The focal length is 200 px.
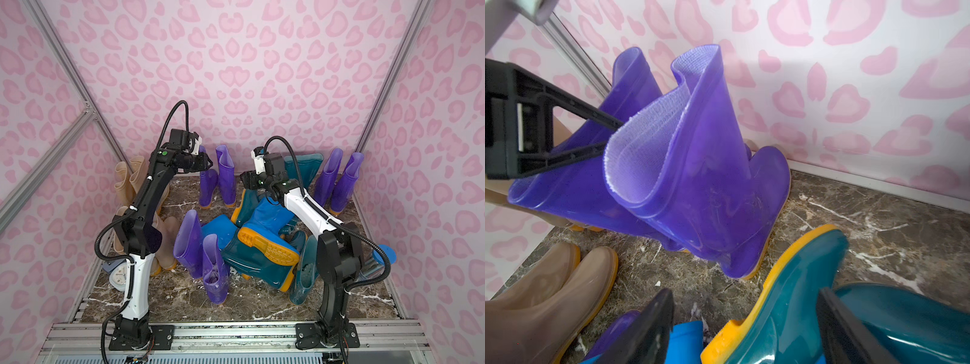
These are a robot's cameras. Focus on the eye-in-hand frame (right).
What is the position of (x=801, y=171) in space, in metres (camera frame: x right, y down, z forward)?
(0.154, -0.020, 0.408)

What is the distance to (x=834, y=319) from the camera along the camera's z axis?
7.3 centimetres

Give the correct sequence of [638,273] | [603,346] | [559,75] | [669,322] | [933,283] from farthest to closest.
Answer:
[559,75]
[638,273]
[603,346]
[933,283]
[669,322]

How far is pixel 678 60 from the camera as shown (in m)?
0.190

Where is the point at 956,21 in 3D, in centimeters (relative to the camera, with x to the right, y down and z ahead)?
(21.4, -14.0, 17.4)

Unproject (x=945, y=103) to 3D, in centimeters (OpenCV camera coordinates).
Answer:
(26.0, -8.7, 22.2)

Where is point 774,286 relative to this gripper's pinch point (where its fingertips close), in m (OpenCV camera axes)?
(0.049, 0.064, 0.142)

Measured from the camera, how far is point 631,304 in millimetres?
373

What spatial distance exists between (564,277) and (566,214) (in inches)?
11.69

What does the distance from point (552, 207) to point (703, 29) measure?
302mm

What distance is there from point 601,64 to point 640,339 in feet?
2.171

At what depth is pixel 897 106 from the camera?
9.93 inches

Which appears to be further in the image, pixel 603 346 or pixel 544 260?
pixel 544 260

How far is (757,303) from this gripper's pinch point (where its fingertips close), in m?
0.170

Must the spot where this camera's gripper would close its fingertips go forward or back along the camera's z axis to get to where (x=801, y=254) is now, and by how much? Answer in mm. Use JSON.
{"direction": "forward", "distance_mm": 144}

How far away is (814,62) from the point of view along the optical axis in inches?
10.62

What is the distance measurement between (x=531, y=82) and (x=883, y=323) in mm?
355

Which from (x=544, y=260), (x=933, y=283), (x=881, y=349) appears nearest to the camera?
(x=881, y=349)

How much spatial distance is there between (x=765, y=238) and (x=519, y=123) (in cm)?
30.2

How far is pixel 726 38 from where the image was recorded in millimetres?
314

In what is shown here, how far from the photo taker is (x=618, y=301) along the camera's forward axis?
1.256 feet

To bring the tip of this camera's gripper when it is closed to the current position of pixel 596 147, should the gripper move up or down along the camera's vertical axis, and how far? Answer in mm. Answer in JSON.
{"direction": "up", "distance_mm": 77}

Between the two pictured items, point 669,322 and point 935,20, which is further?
point 935,20

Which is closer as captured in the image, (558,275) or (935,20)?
(935,20)

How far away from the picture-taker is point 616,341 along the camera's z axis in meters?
0.067

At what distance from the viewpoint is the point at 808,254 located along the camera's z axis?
238 millimetres

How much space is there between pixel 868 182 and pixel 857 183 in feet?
0.060
